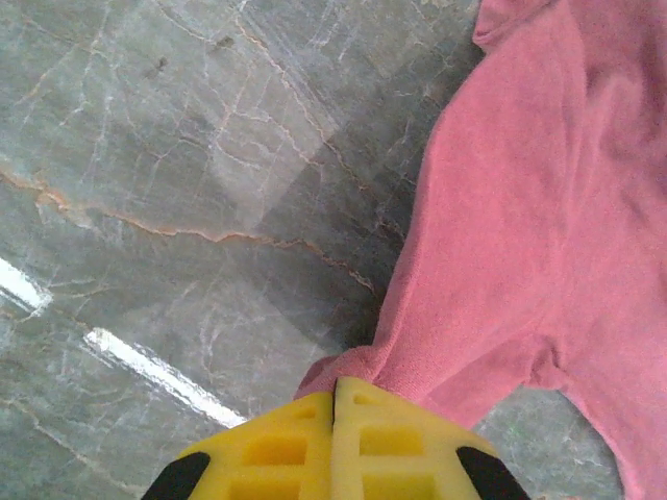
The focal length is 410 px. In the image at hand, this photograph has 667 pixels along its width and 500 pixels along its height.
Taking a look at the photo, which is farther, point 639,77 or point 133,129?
point 639,77

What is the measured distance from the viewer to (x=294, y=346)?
0.585 feet

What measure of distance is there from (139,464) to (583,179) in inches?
9.52

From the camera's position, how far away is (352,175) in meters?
0.17

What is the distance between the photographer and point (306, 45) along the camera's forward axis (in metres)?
0.15

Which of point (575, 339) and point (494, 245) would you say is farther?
point (575, 339)

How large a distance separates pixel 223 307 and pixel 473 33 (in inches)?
6.17

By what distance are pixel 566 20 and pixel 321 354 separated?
186mm

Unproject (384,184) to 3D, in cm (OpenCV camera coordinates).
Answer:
(2.4, -2.8, 17.6)

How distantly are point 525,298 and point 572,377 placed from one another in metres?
0.08

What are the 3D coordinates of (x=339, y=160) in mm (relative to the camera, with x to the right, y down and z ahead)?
(4, -37, 167)

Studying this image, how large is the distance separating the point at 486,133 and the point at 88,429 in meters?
0.20

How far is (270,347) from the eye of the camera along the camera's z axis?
0.17m

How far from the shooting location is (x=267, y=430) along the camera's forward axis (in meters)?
0.07

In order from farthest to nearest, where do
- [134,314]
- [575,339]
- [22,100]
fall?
1. [575,339]
2. [134,314]
3. [22,100]

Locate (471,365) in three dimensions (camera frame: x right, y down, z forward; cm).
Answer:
(7.0, 5.6, 19.9)

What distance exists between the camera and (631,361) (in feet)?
0.86

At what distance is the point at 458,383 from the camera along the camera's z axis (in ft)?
0.65

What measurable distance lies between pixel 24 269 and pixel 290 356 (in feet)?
0.34

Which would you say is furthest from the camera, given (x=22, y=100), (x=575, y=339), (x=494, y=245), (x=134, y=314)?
(x=575, y=339)

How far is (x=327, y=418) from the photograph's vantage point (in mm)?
73

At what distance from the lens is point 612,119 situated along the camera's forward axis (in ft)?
0.67

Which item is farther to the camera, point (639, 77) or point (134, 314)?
point (639, 77)
